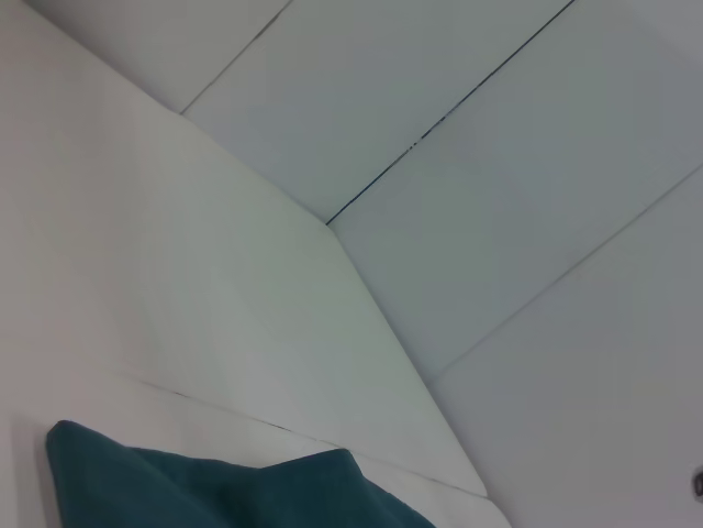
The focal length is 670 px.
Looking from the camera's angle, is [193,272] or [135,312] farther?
[193,272]

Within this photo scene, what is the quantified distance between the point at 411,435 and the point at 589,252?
0.381 meters

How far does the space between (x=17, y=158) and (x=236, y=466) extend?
290 mm

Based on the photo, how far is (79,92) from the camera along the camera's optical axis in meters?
0.716

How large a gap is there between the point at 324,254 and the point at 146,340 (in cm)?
60.4

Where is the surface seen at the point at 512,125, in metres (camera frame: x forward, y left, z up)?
(1.095, -0.274, 0.232)

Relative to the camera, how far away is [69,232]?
506 mm

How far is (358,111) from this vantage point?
3.590 feet

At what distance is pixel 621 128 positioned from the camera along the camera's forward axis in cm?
98.9

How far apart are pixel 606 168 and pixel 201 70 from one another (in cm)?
59.6

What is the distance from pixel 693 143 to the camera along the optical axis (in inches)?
36.44

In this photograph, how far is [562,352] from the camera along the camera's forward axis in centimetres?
93.6

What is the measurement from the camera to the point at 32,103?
23.90 inches

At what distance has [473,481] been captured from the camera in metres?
0.889

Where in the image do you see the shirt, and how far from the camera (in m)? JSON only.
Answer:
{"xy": [221, 490], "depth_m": 0.428}

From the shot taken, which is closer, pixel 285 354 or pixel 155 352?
pixel 155 352

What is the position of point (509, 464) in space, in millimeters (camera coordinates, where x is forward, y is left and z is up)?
(922, -225, -269)

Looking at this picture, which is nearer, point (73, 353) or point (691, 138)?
point (73, 353)
